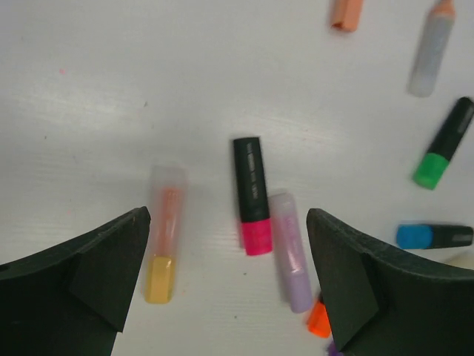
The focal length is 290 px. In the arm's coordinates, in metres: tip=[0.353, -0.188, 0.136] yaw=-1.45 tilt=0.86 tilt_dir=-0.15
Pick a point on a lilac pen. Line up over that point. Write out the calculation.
Lilac pen: at (290, 252)
Where the gripper would land: (195, 192)
Error right in the image ~ 0.087 m
Error up in the image ~ -0.058 m
Image right, in the arm's axes = (cos(yaw), sin(yaw)) = (cos(-1.45), sin(-1.45)) = (0.121, -0.993)
Image up, in the arm's axes = (-sin(yaw), cos(yaw)) = (0.993, 0.121)
Move = error right * image right + error up * image up = 0.087 * (0.121, -0.993) + (-0.058) * (0.993, 0.121) = (-0.047, -0.093) m
Target = tip + move = (0.353, -0.188) + (-0.047, -0.093) = (0.306, -0.281) m
Length of the move = sqrt((-0.047)**2 + (-0.093)**2) = 0.104 m
Lined up before the move (within 0.02 m)? 0.104 >= 0.02, so no
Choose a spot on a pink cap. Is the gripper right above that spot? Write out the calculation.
Pink cap: at (257, 236)
Where the gripper would land: (195, 192)
Error right in the image ~ 0.053 m
Error up in the image ~ -0.040 m
Image right, in the arm's axes = (cos(yaw), sin(yaw)) = (cos(-1.45), sin(-1.45)) = (0.121, -0.993)
Image up, in the arm's axes = (-sin(yaw), cos(yaw)) = (0.993, 0.121)
Move = error right * image right + error up * image up = 0.053 * (0.121, -0.993) + (-0.040) * (0.993, 0.121) = (-0.033, -0.057) m
Target = tip + move = (0.353, -0.188) + (-0.033, -0.057) = (0.320, -0.245) m
Length of the move = sqrt((-0.033)**2 + (-0.057)**2) = 0.066 m
Lined up (within 0.02 m)? 0.066 >= 0.02, so no
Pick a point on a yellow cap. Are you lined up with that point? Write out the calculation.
Yellow cap: at (160, 280)
Where the gripper would land: (195, 192)
Error right in the image ~ -0.031 m
Error up in the image ~ -0.073 m
Image right, in the arm's axes = (cos(yaw), sin(yaw)) = (cos(-1.45), sin(-1.45)) = (0.121, -0.993)
Image up, in the arm's axes = (-sin(yaw), cos(yaw)) = (0.993, 0.121)
Move = error right * image right + error up * image up = -0.031 * (0.121, -0.993) + (-0.073) * (0.993, 0.121) = (-0.076, 0.022) m
Target = tip + move = (0.353, -0.188) + (-0.076, 0.022) = (0.277, -0.166) m
Length of the move = sqrt((-0.076)**2 + 0.022**2) = 0.079 m
Lined up (within 0.02 m)? 0.079 >= 0.02, so no
